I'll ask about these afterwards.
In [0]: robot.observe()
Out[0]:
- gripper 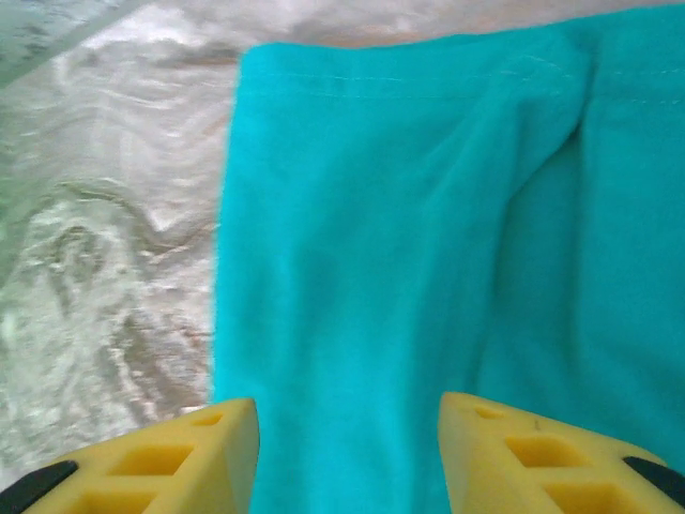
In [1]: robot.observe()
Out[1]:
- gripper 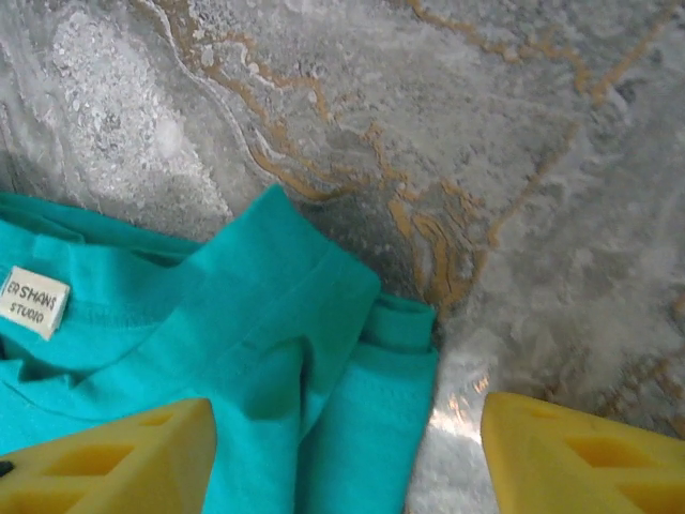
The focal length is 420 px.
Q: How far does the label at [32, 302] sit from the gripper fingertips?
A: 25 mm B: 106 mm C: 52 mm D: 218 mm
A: B
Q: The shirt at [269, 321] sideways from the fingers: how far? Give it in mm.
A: Left: 19 mm.
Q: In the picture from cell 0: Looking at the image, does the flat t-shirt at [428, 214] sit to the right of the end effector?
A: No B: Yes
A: B
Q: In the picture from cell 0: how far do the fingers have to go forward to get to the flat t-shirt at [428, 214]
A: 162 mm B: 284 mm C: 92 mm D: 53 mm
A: D
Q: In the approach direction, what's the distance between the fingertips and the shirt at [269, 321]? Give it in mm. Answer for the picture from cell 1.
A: 13 mm.
